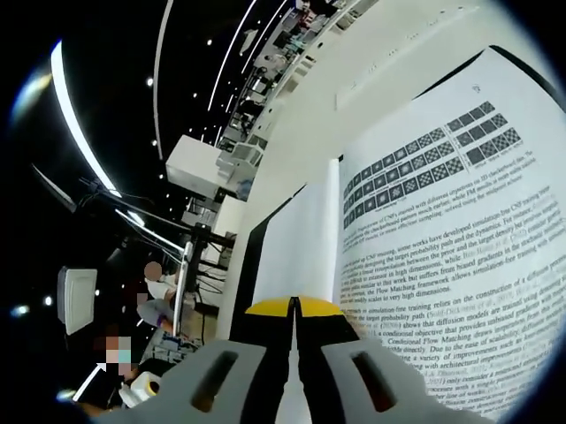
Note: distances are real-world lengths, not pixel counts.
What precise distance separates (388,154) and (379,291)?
8.3cm

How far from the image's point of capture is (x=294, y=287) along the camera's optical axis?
0.516 ft

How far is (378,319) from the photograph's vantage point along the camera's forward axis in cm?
7.2

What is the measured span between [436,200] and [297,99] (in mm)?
621

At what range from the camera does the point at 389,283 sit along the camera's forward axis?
0.076m

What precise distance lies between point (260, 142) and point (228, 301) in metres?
2.974

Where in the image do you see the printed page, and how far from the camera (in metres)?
(442, 222), 0.062 metres

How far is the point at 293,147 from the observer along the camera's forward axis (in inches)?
14.22

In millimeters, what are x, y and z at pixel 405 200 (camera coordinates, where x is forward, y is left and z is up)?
(84, -60, 8)

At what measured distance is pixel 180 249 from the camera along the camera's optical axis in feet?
1.404

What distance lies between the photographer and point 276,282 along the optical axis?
7.85 inches

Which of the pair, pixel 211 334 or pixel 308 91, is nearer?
pixel 308 91

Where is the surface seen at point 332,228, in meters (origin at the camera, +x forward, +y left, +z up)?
(0.134, -0.031, -0.009)

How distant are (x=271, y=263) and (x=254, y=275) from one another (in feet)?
0.247

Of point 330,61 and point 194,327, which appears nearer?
point 330,61

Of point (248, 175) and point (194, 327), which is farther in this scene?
point (248, 175)

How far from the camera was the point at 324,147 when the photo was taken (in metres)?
0.230

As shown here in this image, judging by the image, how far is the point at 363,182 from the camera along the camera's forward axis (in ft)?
0.394
